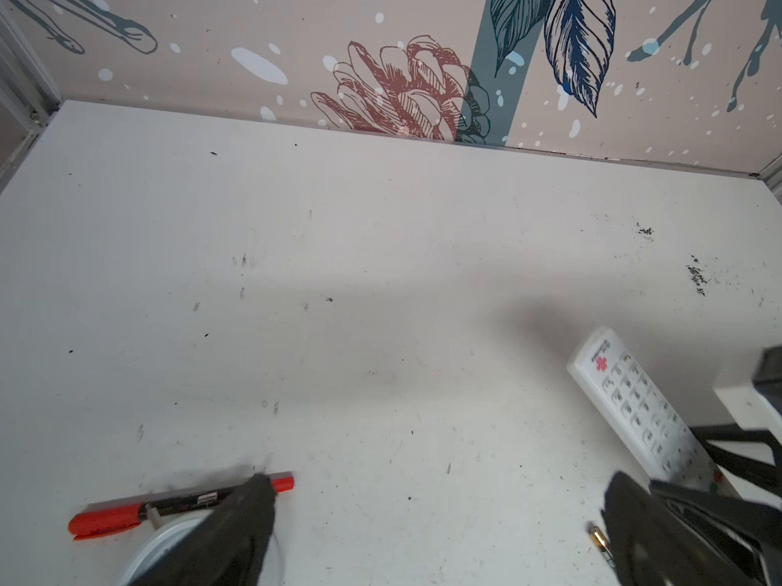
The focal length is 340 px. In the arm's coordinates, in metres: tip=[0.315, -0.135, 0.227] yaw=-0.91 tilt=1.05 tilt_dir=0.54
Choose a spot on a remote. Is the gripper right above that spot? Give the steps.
Remote: at (636, 413)
Going straight down, the gripper lands at: (379, 515)
Error right in the image ≈ 0.176 m
Error up in the image ≈ 0.057 m
Image right, in the arm's axes = (cos(yaw), sin(yaw)) = (cos(-0.91), sin(-0.91)) = (0.614, -0.790)
Image up, in the arm's axes = (-sin(yaw), cos(yaw)) = (0.790, 0.614)
Move = error right × image right + error up × image up = 0.176 × (0.614, -0.790) + 0.057 × (0.790, 0.614) = (0.153, -0.104) m
Target = tip + move = (0.315, -0.135) + (0.153, -0.104) = (0.468, -0.239) m
Distance to move = √(0.153² + (-0.104)²) = 0.185 m
Lined up (within 0.02 m)? 0.185 ≥ 0.02, so no
